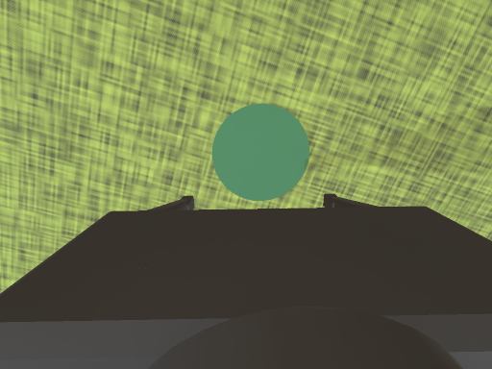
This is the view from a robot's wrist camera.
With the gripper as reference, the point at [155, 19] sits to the left.
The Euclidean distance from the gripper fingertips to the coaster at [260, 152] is 0.07 m.
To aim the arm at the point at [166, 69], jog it 0.08 m left and 0.10 m up.
